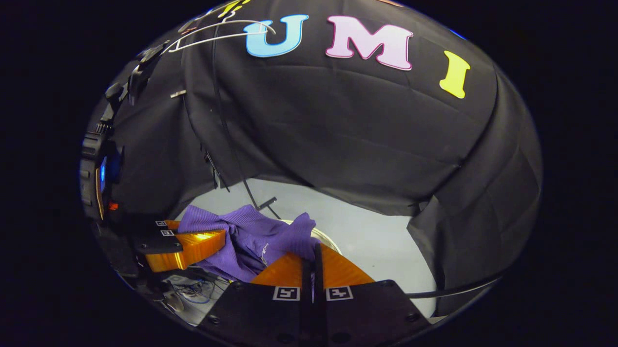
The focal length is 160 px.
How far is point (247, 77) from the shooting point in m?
0.592

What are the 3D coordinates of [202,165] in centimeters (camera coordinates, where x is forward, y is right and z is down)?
(106.8, -86.6, -7.8)

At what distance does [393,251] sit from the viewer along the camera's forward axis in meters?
0.716

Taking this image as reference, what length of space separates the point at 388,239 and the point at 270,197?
32.93 inches

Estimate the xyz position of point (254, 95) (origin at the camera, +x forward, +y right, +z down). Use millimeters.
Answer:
(666, -277, -447)

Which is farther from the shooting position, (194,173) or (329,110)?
(194,173)

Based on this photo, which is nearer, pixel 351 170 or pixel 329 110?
pixel 329 110

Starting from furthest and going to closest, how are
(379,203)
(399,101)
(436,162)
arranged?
(379,203), (436,162), (399,101)

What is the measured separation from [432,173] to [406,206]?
32.7 cm

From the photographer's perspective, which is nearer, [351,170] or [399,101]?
[399,101]

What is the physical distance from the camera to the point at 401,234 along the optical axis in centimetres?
78.9

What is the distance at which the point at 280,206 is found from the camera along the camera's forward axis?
991mm

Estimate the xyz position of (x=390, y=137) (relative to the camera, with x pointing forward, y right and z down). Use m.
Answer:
(0.655, 0.384, -0.197)

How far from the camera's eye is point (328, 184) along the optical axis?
977 mm

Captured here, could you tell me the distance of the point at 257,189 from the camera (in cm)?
110.8

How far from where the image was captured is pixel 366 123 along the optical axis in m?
0.644

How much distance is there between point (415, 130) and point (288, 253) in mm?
757

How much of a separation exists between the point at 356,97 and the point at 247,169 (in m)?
0.898

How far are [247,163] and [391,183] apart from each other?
0.958m

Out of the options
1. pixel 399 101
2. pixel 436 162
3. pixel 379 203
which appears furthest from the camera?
pixel 379 203

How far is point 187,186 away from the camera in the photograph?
1.020 metres

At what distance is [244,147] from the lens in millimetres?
944

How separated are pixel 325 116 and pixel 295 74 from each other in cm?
26.2
